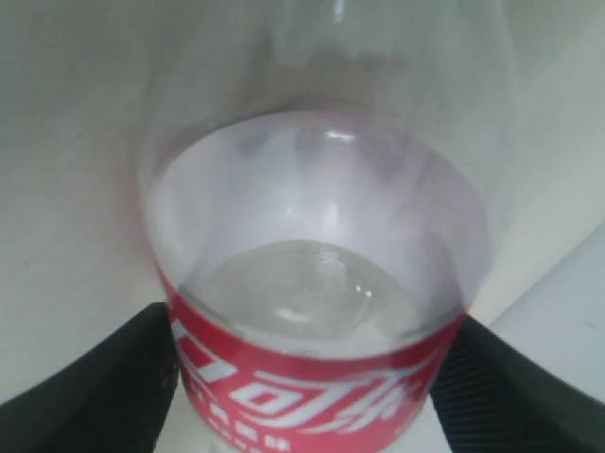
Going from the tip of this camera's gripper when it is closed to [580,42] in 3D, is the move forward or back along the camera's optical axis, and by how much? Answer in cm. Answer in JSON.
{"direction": "forward", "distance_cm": 5.1}

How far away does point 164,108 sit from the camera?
0.10 metres

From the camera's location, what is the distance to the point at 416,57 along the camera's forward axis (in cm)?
12.6

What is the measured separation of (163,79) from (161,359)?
6.1 cm

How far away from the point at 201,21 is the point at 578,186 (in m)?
0.25

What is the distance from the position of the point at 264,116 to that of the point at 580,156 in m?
0.20

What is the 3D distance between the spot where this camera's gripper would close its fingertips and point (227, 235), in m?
0.03

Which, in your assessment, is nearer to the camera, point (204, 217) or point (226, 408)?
point (226, 408)

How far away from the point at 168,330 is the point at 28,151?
4.9cm

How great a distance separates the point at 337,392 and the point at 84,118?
0.07 m

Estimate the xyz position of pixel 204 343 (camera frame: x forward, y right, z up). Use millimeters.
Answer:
(77, -16, -22)

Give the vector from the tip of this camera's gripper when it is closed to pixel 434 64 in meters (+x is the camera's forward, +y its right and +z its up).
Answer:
(0.013, 0.036, 0.075)

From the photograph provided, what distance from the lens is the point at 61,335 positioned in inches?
4.59

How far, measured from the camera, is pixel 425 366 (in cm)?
8.8

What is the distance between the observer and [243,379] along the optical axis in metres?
0.08

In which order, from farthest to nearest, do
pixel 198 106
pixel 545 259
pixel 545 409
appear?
pixel 545 259 > pixel 198 106 > pixel 545 409

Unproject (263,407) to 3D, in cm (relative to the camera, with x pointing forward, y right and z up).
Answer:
(7.9, -0.6, -3.3)

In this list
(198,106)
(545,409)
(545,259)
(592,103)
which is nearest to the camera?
(545,409)

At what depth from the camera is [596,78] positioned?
196mm

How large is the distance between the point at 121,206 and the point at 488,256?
20.2cm

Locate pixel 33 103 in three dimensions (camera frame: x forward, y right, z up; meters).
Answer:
(0.080, -0.045, 0.018)

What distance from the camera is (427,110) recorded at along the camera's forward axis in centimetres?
14.8

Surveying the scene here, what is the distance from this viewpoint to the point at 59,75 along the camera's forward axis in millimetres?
80

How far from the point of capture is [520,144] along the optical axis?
0.20m

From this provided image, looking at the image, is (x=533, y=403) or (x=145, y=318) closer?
(x=533, y=403)

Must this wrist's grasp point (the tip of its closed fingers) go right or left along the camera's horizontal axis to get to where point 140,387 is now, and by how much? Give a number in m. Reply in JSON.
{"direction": "left", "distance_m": 0.034}

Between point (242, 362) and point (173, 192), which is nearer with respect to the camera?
point (242, 362)
